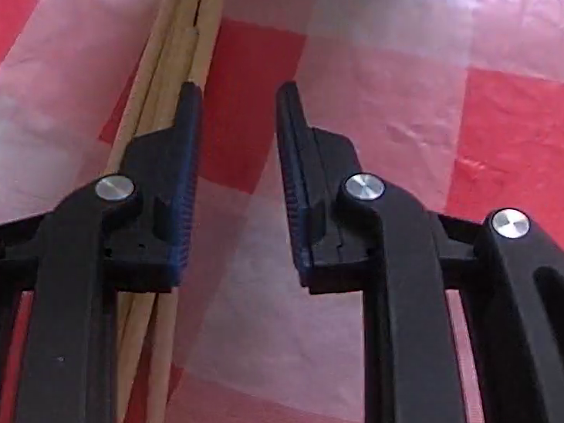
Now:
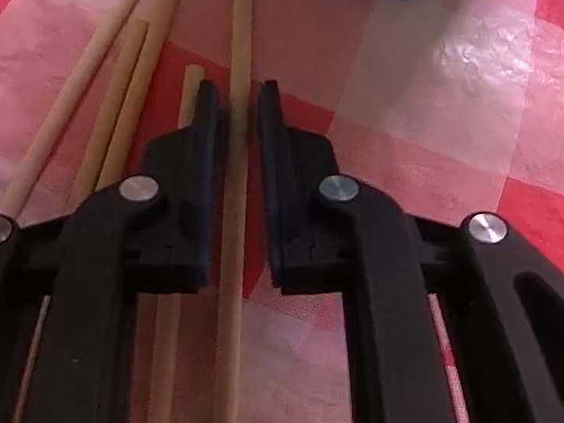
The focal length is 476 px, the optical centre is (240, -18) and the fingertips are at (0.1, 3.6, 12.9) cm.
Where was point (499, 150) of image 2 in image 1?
[457, 45]
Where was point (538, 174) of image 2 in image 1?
[497, 60]
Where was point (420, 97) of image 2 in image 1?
[377, 13]
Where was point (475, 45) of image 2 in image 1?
out of view
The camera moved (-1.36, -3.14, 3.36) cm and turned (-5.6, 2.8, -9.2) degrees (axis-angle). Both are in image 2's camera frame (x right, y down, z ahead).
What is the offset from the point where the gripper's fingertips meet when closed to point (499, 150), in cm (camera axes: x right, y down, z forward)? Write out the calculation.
Match in image 1: (457, 45)
Lens distortion: too large to triangulate
Estimated depth ≈ 11.7 cm
Right of the camera ≈ 7.5 cm
Down from the camera ≈ 4.9 cm
From the fingertips = (right, down, depth) - fingertips = (7.5, 4.9, 11.7) - (0.1, 3.6, 12.9) = (7.4, 1.3, -1.2) cm
Would the fingertips close on that exact spot? no
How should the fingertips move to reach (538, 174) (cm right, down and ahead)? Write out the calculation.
Match in image 1: (497, 60)
Lens distortion: too large to triangulate
Estimated depth ≈ 11.1 cm
Right of the camera ≈ 8.7 cm
Down from the camera ≈ 5.6 cm
From the fingertips = (right, down, depth) - fingertips = (8.7, 5.6, 11.1) - (0.1, 3.6, 12.9) = (8.6, 2.0, -1.8) cm
Would the fingertips close on that exact spot? no
